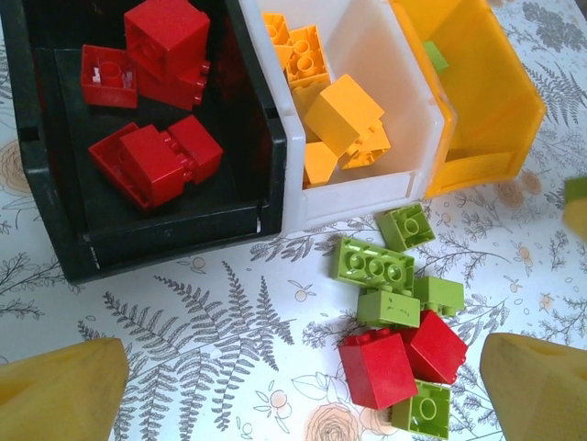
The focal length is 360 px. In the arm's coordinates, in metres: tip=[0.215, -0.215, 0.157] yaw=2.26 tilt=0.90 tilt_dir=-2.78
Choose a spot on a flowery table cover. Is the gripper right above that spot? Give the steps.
Flowery table cover: at (231, 331)
Spot straight below the gripper: (215, 360)
Error right in the picture ~ 0.009 m
Error up in the picture ~ 0.017 m
Picture right, in the arm's axes = (cos(yaw), sin(yaw)) = (cos(2.26), sin(2.26)) = (-0.636, 0.772)
Picture up, in the arm's axes = (-sin(yaw), cos(yaw)) = (-0.772, -0.636)
Move = error right * picture right + error up * picture up = 0.009 * (-0.636, 0.772) + 0.017 * (-0.772, -0.636) = (-0.019, -0.004) m
Goal = tip + move = (0.215, -0.215) + (-0.019, -0.004) = (0.196, -0.219) m
Distance to move = sqrt((-0.019)**2 + (-0.004)**2) = 0.019 m
Lined up (within 0.02 m)? 0.019 < 0.02, so yes
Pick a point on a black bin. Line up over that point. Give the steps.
Black bin: at (103, 238)
Spot straight below the gripper: (215, 360)
Error right in the picture ~ -0.067 m
Error up in the picture ~ 0.055 m
Picture right, in the arm's axes = (cos(yaw), sin(yaw)) = (cos(2.26), sin(2.26)) = (-0.636, 0.772)
Picture up, in the arm's axes = (-sin(yaw), cos(yaw)) = (-0.772, -0.636)
Move = error right * picture right + error up * picture up = -0.067 * (-0.636, 0.772) + 0.055 * (-0.772, -0.636) = (0.000, -0.087) m
Goal = tip + move = (0.215, -0.215) + (0.000, -0.087) = (0.215, -0.302) m
Distance to move = sqrt(0.000**2 + (-0.087)**2) = 0.087 m
Lined up already (within 0.02 m)? 0.087 >= 0.02, so no
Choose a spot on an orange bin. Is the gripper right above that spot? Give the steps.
Orange bin: at (488, 98)
Spot straight below the gripper: (215, 360)
Error right in the picture ~ 0.225 m
Error up in the picture ~ 0.224 m
Picture right, in the arm's axes = (cos(yaw), sin(yaw)) = (cos(2.26), sin(2.26)) = (-0.636, 0.772)
Picture up, in the arm's axes = (-sin(yaw), cos(yaw)) = (-0.772, -0.636)
Move = error right * picture right + error up * picture up = 0.225 * (-0.636, 0.772) + 0.224 * (-0.772, -0.636) = (-0.316, 0.031) m
Goal = tip + move = (0.215, -0.215) + (-0.316, 0.031) = (-0.101, -0.184) m
Distance to move = sqrt((-0.316)**2 + 0.031**2) = 0.318 m
Lined up (within 0.02 m)? 0.318 >= 0.02, so no
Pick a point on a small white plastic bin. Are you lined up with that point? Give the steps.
Small white plastic bin: at (365, 45)
Spot straight below the gripper: (215, 360)
Error right in the picture ~ 0.091 m
Error up in the picture ~ 0.233 m
Picture right, in the arm's axes = (cos(yaw), sin(yaw)) = (cos(2.26), sin(2.26)) = (-0.636, 0.772)
Picture up, in the arm's axes = (-sin(yaw), cos(yaw)) = (-0.772, -0.636)
Move = error right * picture right + error up * picture up = 0.091 * (-0.636, 0.772) + 0.233 * (-0.772, -0.636) = (-0.238, -0.078) m
Goal = tip + move = (0.215, -0.215) + (-0.238, -0.078) = (-0.023, -0.293) m
Distance to move = sqrt((-0.238)**2 + (-0.078)**2) = 0.250 m
Lined up (within 0.02 m)? 0.250 >= 0.02, so no
